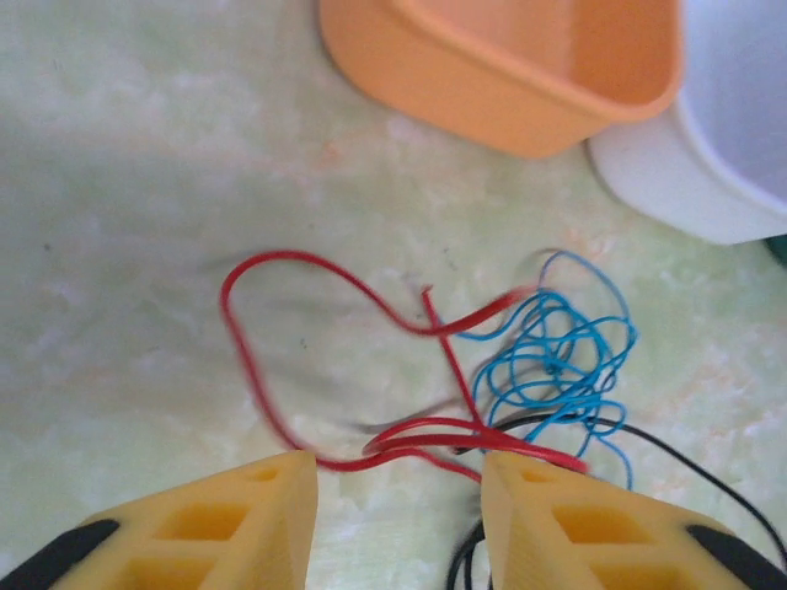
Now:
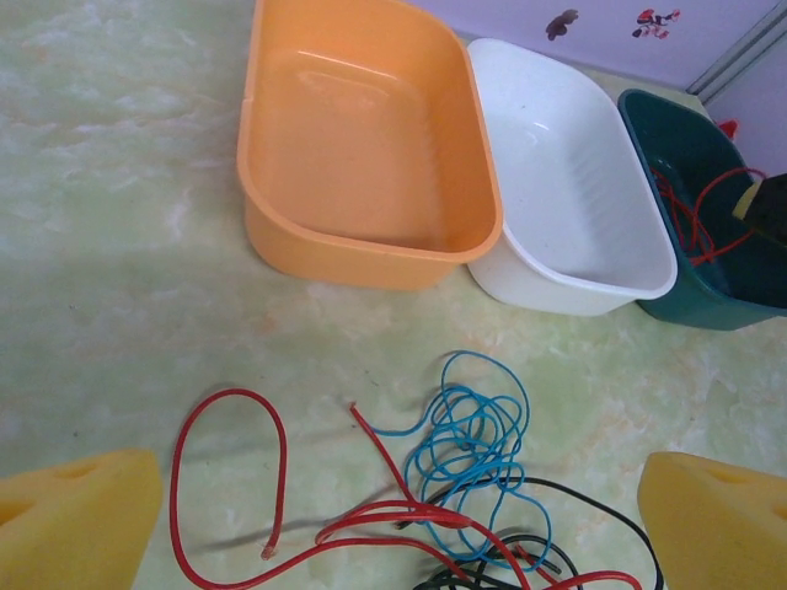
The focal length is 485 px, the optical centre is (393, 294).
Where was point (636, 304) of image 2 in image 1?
[765, 243]
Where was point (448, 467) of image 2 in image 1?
[526, 391]
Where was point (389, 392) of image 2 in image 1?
[469, 282]
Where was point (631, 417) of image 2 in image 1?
[732, 373]
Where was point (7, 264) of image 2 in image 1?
out of view
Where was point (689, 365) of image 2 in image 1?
out of view
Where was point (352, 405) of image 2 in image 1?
[425, 289]
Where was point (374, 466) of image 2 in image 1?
[437, 371]
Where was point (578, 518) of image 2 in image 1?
[656, 477]
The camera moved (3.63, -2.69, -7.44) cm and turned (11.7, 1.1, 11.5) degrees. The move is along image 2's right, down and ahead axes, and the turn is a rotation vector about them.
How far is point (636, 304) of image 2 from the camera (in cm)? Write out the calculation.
Same point in image 1: (765, 243)
Lens distortion: small
Corrected for the turn = (765, 243) rotated by (-11.7, -1.1, -11.5) degrees = (738, 271)
Shift in x = 738 - 636 = 102 px
Pixels from centre = 738 - 393 = 345 px
Depth = (focal length * move right - pixels from centre * move ahead) / shift = (485 * 3.63 - 345 * (-7.44)) / 102 = (1760.55 - (-2566.8)) / 102 = 4327.35 / 102 = 42.4 cm
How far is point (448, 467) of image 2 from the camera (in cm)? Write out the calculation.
Same point in image 1: (526, 391)
Lens distortion: small
Corrected for the turn = (526, 391) rotated by (-11.7, -1.1, -11.5) degrees = (551, 468)
Shift in x = 551 - 448 = 103 px
Pixels from centre = 551 - 393 = 158 px
Depth = (focal length * move right - pixels from centre * move ahead) / shift = (485 * 3.63 - 158 * (-7.44)) / 103 = (1760.55 - (-1175.52)) / 103 = 2936.07 / 103 = 28.5 cm
